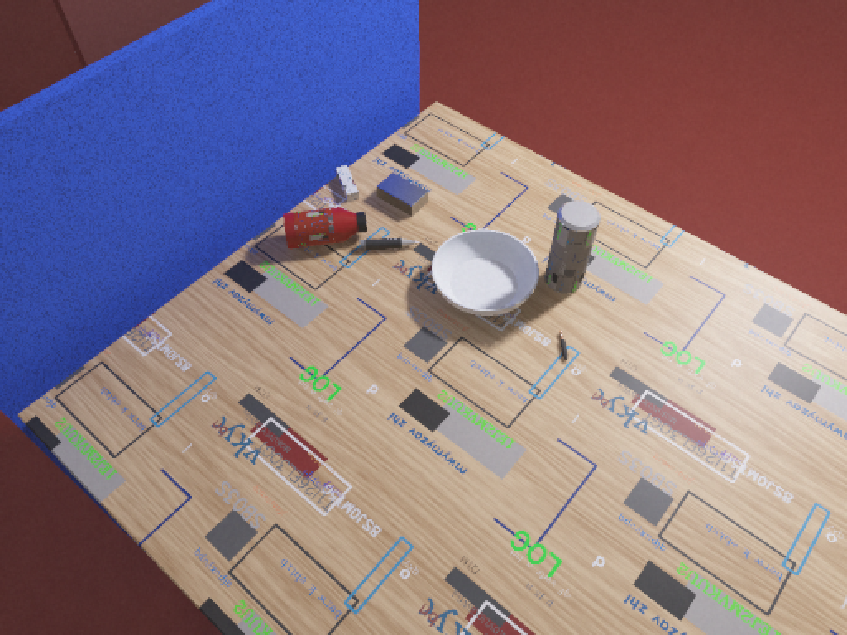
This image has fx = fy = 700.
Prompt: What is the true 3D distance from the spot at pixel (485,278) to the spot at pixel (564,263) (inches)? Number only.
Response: 5

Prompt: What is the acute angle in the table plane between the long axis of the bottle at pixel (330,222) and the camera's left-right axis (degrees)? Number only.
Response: 9

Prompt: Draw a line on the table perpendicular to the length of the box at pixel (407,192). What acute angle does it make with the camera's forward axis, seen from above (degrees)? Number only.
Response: 38

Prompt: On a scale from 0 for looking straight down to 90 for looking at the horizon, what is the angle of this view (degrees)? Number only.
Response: 36

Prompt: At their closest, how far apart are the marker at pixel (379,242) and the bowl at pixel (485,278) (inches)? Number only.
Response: 2

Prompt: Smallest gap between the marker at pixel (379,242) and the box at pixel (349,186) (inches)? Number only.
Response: 4

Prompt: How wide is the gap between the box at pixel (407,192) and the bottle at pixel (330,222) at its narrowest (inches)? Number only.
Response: 2

